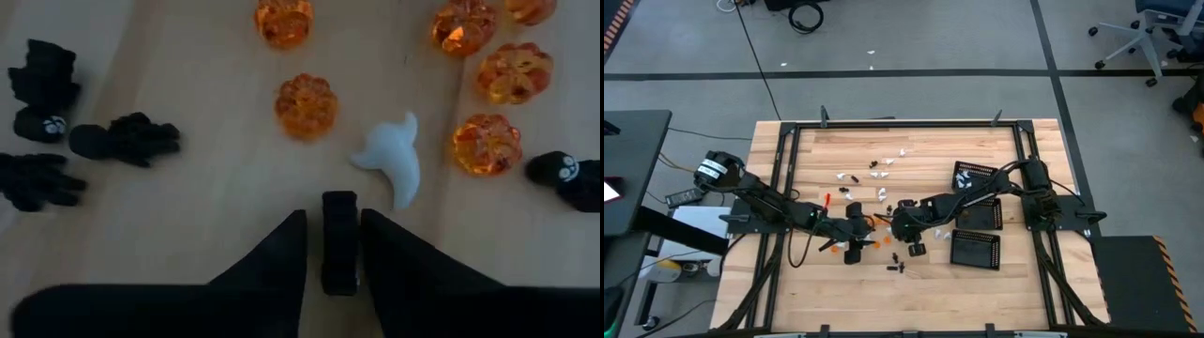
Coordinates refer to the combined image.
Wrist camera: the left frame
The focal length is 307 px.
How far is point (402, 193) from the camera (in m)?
0.109
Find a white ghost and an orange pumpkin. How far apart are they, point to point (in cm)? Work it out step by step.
White ghost: pixel (393, 161), depth: about 10.7 cm
Orange pumpkin: pixel (306, 103), depth: about 11.3 cm
Gap across the image: about 3.7 cm
Depth gap = 11.3 - 10.7 = 0.6 cm
Straight-line distance = sqrt(gap across the image^2 + depth gap^2) = sqrt(3.7^2 + 0.6^2) = 3.7 cm
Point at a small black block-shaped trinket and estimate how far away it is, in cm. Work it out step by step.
Location: (339, 241)
Edges: (339, 294), (340, 190)
Span in pixels = sqrt((340 - 339)^2 + (294 - 190)^2) = 104 px
True span: about 3.4 cm
Depth = focal length * true span / span in pixels = 307 * 3.4 / 104 = 10.0 cm
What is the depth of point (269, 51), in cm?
12.1
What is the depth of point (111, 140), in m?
0.103
